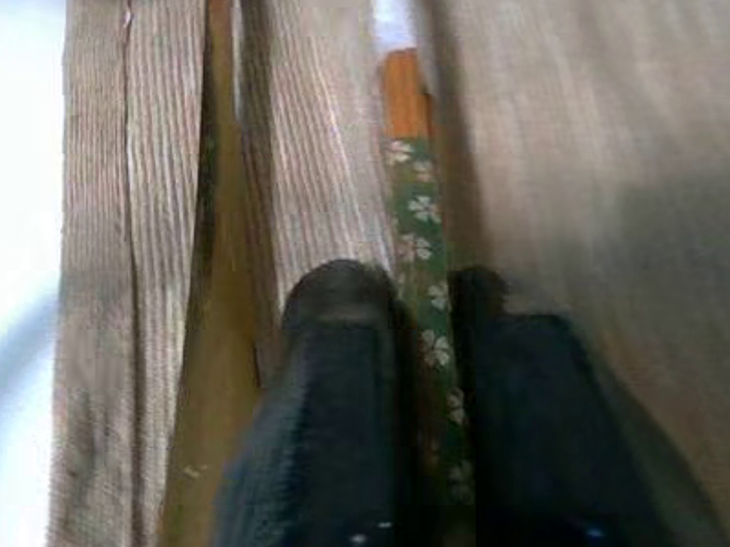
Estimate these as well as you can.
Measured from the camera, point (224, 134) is 0.114 m away.
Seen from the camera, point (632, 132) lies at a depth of 0.115 m.
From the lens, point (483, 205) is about 0.109 m away.
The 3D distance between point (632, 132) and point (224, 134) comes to 0.064 m.
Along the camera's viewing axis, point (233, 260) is 0.105 m out.
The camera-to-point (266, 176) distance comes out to 0.112 m.
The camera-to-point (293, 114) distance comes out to 0.116 m.
